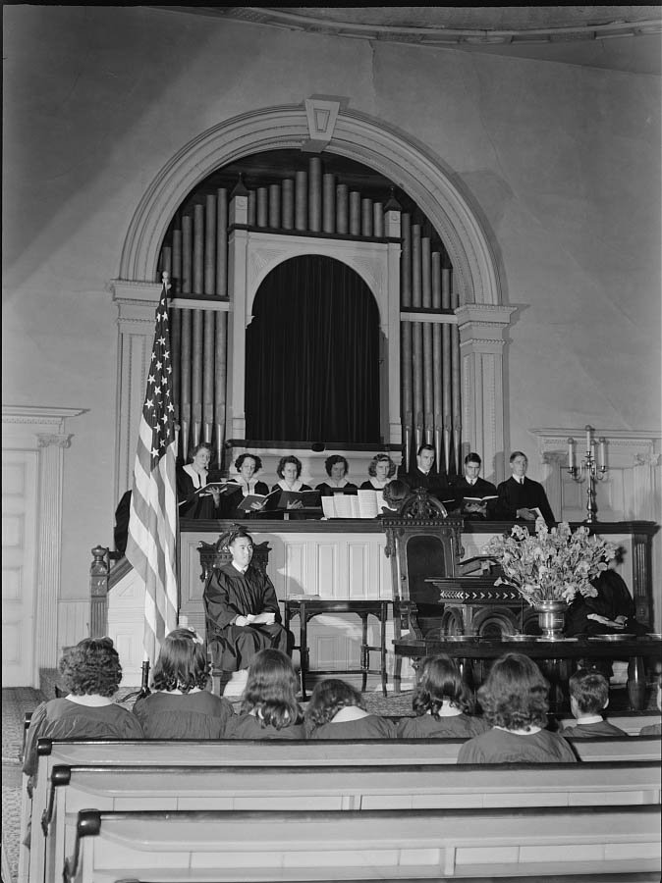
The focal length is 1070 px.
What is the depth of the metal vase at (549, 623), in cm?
660.2
